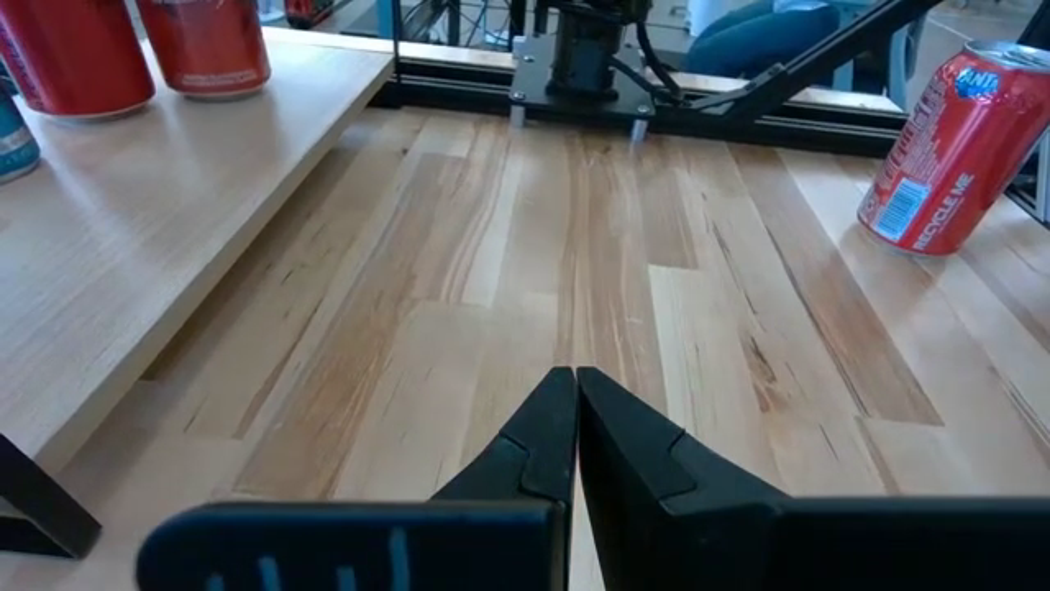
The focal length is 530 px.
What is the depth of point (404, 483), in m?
0.202
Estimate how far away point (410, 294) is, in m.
0.285
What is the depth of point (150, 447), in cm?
20.5
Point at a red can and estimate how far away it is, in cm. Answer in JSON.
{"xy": [972, 133], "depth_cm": 30.3}
